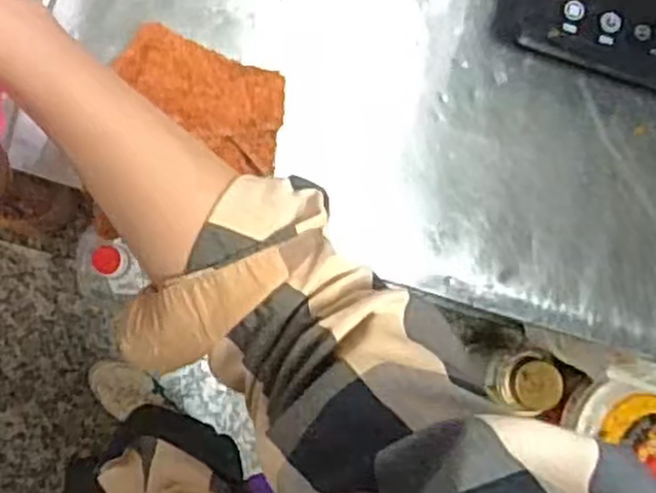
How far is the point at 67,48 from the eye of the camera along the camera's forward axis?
364mm

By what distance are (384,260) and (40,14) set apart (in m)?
0.410

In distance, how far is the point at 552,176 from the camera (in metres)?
0.737

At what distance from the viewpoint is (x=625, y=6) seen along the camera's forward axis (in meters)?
0.712

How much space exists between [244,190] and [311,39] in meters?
0.369

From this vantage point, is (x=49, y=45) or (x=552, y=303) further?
(x=552, y=303)

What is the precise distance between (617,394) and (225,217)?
45.78 inches

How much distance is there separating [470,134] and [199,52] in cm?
25.1

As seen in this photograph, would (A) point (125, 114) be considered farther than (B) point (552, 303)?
No

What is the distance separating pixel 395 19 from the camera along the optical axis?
704mm

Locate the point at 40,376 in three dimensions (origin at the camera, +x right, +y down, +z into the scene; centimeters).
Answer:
(-52.4, 23.9, 130.4)

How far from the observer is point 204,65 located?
2.074ft

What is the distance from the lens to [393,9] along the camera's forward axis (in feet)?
2.310

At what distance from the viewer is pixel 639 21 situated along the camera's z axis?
2.356ft

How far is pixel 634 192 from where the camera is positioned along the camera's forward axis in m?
0.756

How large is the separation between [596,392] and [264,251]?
3.759 feet

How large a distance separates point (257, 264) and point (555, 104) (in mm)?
475

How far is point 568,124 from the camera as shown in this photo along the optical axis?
742 mm

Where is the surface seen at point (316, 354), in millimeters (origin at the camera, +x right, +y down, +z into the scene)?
(-7, 44, 323)

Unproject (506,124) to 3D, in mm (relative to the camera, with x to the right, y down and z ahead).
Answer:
(150, -111, 723)
